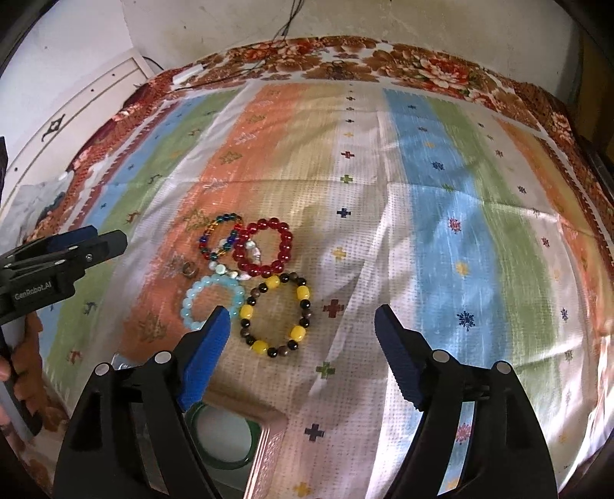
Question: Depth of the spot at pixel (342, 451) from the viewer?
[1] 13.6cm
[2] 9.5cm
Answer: 1

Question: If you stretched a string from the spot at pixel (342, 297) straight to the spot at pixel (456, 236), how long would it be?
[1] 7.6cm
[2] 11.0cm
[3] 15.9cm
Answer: 3

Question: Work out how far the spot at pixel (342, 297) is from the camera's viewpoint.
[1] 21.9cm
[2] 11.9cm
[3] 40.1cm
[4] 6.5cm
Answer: 1

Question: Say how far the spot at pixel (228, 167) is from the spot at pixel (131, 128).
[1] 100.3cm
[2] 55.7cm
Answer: 2

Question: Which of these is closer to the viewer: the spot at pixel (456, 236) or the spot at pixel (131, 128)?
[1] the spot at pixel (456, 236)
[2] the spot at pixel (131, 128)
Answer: 1

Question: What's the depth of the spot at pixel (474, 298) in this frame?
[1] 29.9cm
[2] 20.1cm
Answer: 2

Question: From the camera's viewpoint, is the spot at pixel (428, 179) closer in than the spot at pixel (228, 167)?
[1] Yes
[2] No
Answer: 1

